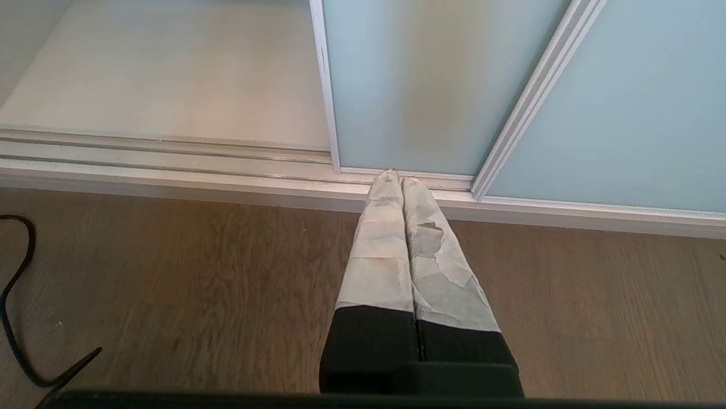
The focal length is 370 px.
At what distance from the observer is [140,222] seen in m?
0.75

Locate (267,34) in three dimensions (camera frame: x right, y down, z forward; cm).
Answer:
(-24.3, -41.1, 88.4)

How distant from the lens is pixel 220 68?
32.99 inches

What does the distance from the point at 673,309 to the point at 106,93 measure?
1.27 metres

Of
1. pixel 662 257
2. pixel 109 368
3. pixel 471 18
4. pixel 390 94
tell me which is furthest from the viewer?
pixel 662 257

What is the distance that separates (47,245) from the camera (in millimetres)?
724

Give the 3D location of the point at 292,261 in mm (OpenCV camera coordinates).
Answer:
(-149, 115, 727)

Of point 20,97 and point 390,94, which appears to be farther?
point 20,97

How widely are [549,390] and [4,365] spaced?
948mm

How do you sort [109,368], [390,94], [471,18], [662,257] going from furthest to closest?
[662,257]
[109,368]
[390,94]
[471,18]

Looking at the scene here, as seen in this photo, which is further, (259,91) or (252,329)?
(259,91)

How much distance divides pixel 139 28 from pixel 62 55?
0.18 metres

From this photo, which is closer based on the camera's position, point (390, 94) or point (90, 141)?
point (390, 94)

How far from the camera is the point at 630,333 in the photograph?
0.69 meters

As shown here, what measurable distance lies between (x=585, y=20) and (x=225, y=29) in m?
0.81

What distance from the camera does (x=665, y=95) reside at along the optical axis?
0.44 m

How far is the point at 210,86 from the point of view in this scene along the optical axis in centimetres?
81.5

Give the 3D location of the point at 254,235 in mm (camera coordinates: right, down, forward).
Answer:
(-232, 66, 747)

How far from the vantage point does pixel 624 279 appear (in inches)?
28.67

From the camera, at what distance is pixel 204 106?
0.79 m

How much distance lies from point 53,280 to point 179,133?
1.223 ft

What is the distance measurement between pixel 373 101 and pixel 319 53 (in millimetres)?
113

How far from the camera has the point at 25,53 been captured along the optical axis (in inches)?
32.10
